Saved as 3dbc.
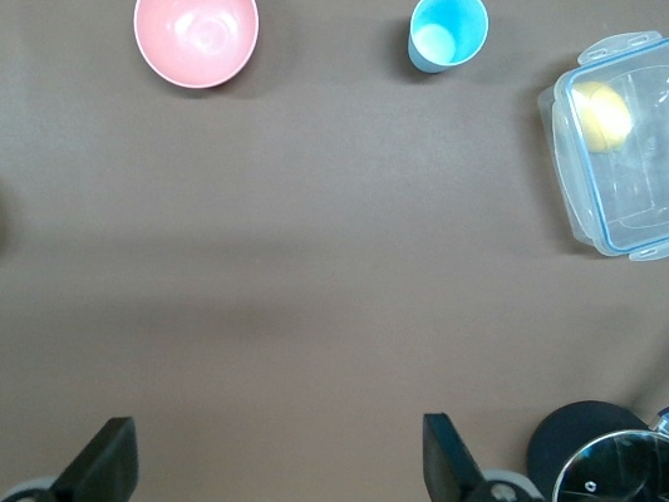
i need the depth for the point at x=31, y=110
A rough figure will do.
57 centimeters from the camera.
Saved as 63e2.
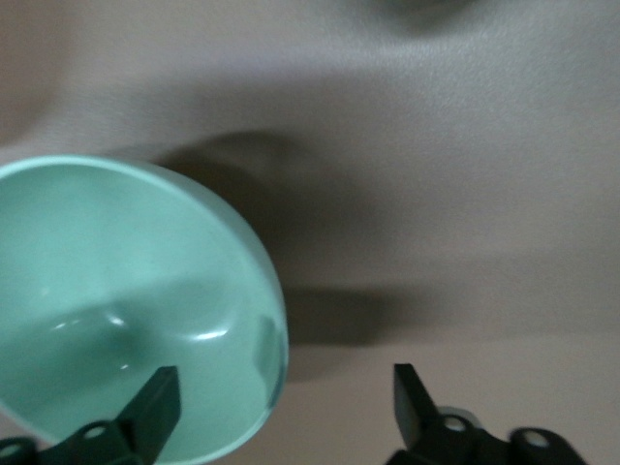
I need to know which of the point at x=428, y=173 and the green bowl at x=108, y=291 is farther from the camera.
It's the green bowl at x=108, y=291.
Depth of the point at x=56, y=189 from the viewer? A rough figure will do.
Its depth is about 16 centimeters.
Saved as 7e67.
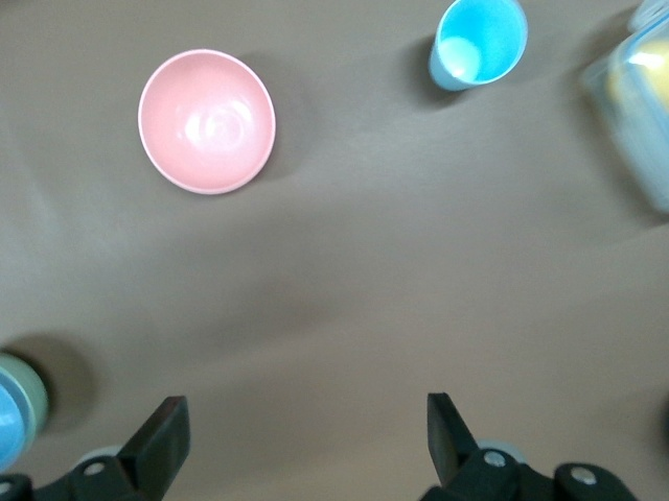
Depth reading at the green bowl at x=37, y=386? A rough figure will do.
Depth: 47 centimeters.
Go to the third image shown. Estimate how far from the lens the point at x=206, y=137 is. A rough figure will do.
Estimated at 45 centimeters.
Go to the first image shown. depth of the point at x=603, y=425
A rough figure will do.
Its depth is about 57 centimeters.
